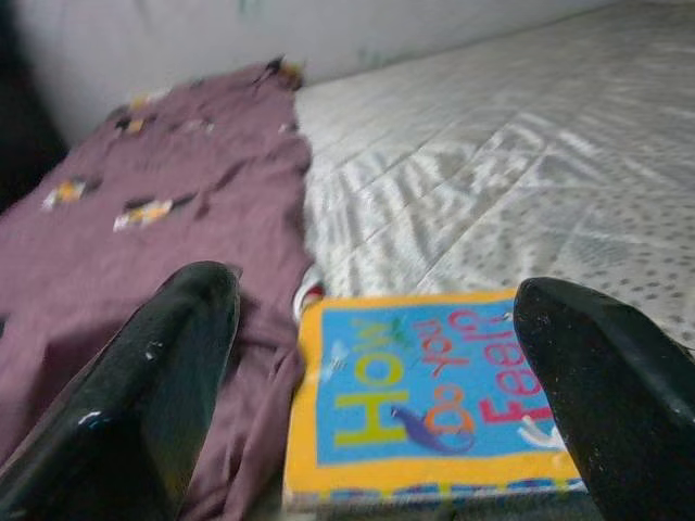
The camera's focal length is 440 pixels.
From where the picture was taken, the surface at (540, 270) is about 381 mm away.
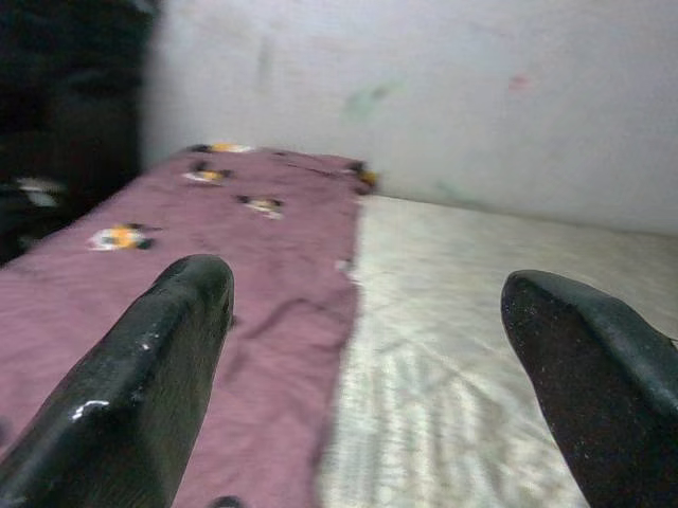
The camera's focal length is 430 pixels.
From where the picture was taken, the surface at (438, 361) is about 680 mm away.
